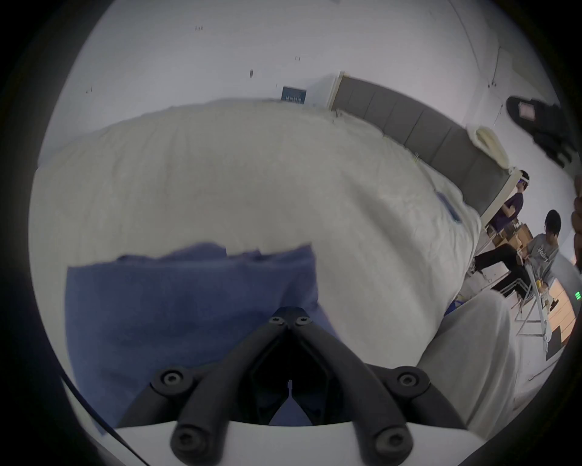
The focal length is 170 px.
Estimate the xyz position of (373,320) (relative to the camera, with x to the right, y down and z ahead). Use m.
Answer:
(0.092, 0.099, 0.164)

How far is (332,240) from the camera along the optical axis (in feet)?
0.725

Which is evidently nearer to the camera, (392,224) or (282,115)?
(392,224)

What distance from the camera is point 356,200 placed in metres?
0.296

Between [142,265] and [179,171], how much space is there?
174 millimetres

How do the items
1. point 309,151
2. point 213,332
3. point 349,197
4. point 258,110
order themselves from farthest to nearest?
point 258,110, point 309,151, point 349,197, point 213,332

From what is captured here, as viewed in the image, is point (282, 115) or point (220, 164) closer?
point (220, 164)

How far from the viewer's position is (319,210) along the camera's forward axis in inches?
9.89

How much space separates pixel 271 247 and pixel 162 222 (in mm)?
137

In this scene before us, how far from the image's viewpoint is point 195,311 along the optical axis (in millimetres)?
118

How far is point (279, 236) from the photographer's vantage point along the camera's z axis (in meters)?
0.203

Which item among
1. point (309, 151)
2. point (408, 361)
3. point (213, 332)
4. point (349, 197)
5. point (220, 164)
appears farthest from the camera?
point (309, 151)

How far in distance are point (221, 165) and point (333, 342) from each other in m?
0.291

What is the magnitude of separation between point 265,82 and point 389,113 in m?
0.732

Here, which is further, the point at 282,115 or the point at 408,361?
the point at 282,115

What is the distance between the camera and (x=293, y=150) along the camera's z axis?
358 mm

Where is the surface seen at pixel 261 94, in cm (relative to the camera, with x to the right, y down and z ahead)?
(-18.2, -84.9, 81.6)

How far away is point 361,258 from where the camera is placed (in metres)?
0.215

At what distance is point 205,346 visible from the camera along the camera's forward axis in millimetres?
105

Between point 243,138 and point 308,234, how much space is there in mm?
288

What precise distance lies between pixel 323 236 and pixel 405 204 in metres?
0.277

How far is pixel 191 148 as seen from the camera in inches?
11.13

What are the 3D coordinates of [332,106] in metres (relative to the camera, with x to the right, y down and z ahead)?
(0.288, -0.891, 0.966)
